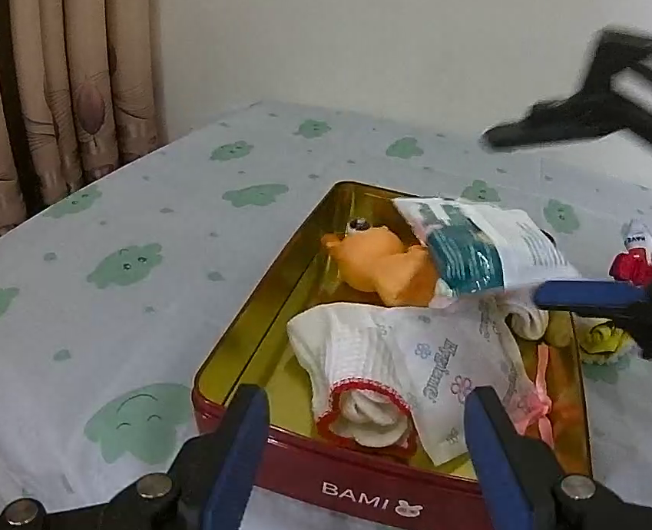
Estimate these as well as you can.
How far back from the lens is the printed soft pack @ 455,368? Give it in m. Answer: 0.228 meters
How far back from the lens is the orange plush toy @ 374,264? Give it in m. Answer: 0.301 meters
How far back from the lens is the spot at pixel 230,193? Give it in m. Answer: 0.449 meters
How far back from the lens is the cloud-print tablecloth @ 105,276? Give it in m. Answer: 0.323 meters
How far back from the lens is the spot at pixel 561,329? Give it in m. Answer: 0.265 meters
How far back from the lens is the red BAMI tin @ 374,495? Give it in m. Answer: 0.179 meters
